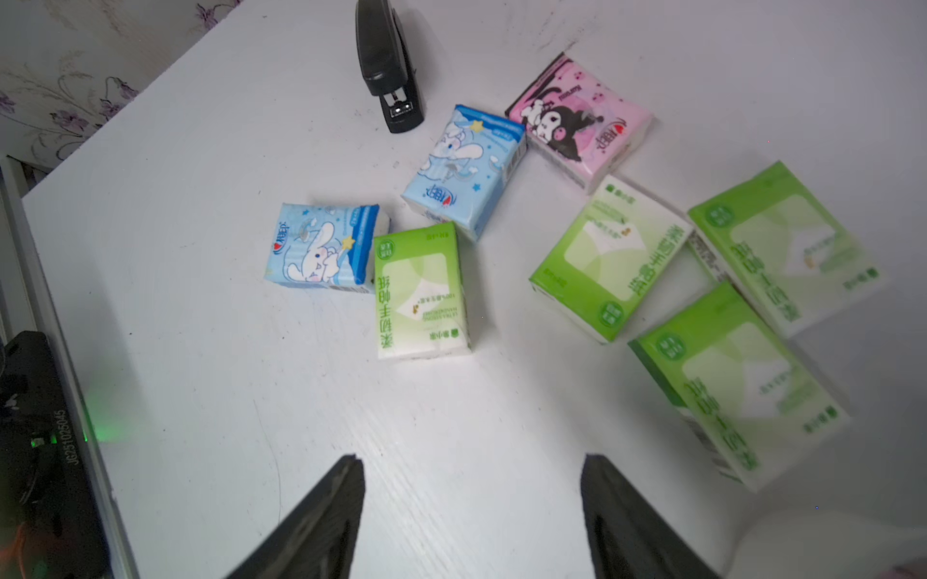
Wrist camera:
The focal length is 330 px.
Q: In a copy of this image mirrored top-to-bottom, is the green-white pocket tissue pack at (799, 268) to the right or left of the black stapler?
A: right
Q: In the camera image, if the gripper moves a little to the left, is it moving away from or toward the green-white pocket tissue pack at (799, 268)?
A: away from
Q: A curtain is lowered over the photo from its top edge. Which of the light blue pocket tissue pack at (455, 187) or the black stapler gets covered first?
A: the black stapler
